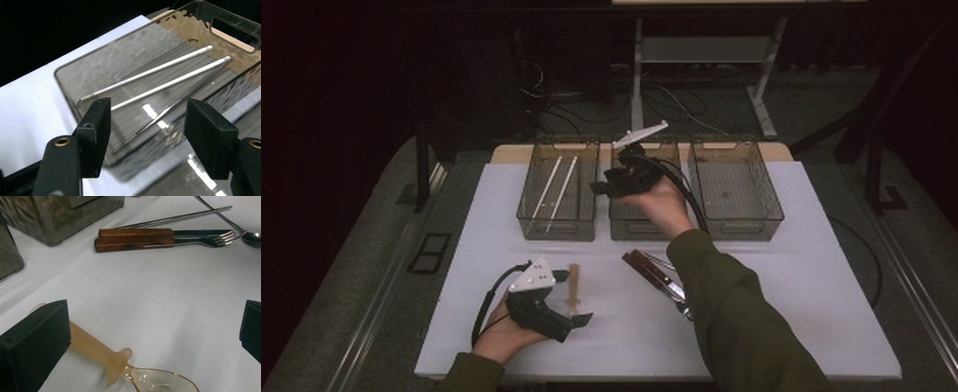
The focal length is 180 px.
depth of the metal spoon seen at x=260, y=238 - 23.7 centimeters.
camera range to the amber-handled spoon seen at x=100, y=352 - 12.6 centimeters.
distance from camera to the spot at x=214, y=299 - 17.6 centimeters.
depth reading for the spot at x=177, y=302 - 17.0 centimeters.
